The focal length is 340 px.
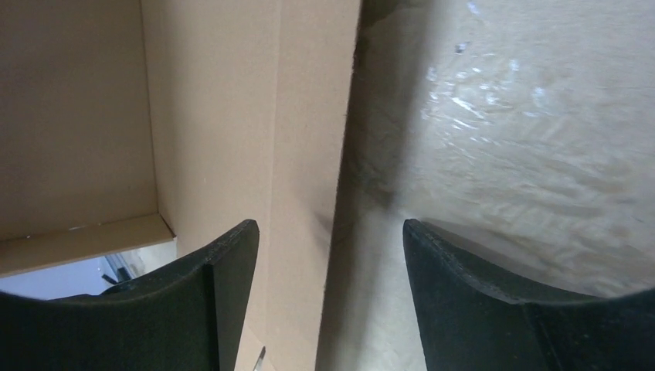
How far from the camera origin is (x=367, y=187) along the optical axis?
166mm

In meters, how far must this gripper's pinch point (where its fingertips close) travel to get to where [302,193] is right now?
0.03

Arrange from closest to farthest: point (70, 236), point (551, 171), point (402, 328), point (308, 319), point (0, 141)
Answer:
point (551, 171)
point (402, 328)
point (308, 319)
point (0, 141)
point (70, 236)

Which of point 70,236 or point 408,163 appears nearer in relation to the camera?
point 408,163

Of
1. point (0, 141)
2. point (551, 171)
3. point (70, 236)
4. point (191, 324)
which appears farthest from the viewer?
point (70, 236)

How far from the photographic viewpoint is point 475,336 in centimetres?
7.4

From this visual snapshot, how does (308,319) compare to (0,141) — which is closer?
(308,319)

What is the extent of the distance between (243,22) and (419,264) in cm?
17.2

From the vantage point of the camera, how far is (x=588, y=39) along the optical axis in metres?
0.10

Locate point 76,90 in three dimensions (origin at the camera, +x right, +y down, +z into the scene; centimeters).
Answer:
(-24.0, -9.3, 30.9)

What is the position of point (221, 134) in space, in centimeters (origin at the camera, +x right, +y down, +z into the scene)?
(-8.2, -4.1, 24.3)

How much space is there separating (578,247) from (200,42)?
0.830 feet

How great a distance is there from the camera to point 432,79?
13.2cm

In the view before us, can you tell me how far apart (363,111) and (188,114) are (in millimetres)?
179

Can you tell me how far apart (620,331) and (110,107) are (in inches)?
15.73

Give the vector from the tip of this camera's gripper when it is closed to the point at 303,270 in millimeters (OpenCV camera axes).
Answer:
(-15, 29, 36)

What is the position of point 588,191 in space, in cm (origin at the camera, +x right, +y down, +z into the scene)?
(7.9, 0.0, 10.4)

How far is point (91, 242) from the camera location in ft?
1.14

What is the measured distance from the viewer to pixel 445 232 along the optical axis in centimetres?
14.1

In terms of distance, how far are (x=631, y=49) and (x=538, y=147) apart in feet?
0.11

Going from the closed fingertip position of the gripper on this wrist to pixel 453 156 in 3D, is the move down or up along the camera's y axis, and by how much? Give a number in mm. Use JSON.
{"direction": "up", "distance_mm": 29}

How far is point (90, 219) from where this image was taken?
1.183ft

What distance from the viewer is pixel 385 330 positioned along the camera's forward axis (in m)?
0.18

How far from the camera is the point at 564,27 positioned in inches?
3.93

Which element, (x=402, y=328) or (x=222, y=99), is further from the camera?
(x=222, y=99)

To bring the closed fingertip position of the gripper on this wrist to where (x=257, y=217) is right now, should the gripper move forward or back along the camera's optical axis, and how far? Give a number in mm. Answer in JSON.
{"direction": "forward", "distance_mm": 79}

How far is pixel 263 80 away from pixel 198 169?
0.12m
